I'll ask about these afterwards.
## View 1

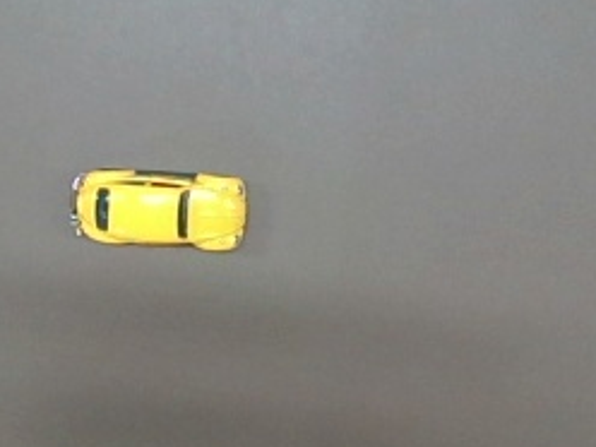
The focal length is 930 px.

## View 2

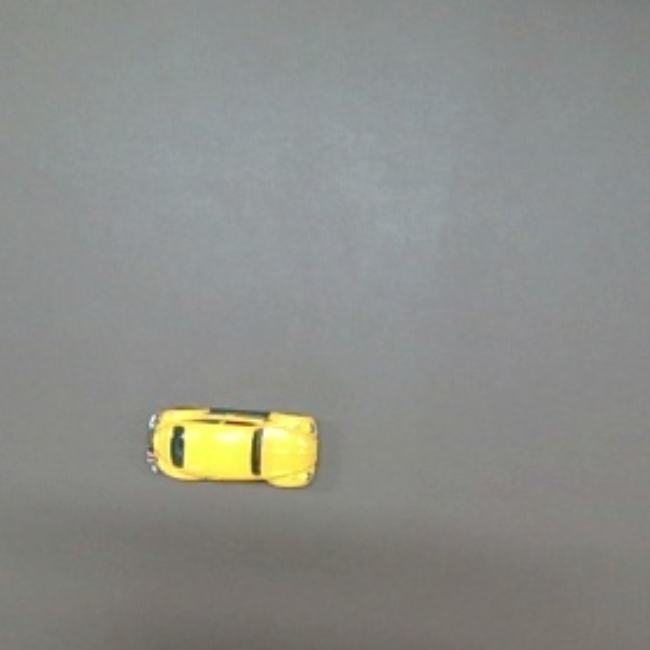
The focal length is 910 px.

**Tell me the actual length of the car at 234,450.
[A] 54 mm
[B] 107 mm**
B

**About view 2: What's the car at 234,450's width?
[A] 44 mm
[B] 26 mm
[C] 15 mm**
A

